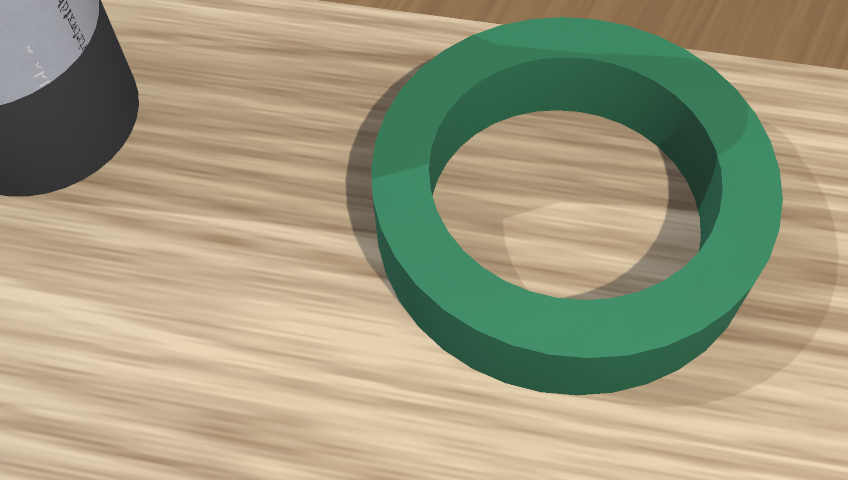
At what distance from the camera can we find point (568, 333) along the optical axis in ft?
0.743

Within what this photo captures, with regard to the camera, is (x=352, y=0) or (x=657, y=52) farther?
(x=352, y=0)

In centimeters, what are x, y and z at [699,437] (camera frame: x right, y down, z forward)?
(6.8, 4.9, 23.8)

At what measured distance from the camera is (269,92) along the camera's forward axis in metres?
0.295

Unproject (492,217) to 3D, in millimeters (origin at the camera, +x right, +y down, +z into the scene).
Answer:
(19, -6, 271)

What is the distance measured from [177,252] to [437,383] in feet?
0.269

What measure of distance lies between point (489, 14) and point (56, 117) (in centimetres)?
43.7

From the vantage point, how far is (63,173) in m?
0.273

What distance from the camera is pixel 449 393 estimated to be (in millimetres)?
245

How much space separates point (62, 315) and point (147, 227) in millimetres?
33

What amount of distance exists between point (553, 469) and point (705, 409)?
0.138 ft

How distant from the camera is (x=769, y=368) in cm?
24.7

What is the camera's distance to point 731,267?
23.5 cm

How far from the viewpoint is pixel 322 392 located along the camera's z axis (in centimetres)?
24.5

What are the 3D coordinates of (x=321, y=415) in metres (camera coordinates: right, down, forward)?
(-0.026, 0.044, 0.242)

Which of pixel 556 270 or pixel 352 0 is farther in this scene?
pixel 352 0

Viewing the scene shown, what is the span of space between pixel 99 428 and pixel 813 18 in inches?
22.28

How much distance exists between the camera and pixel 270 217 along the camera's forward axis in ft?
0.893

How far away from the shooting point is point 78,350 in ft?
0.828

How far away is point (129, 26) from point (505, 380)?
6.66 inches
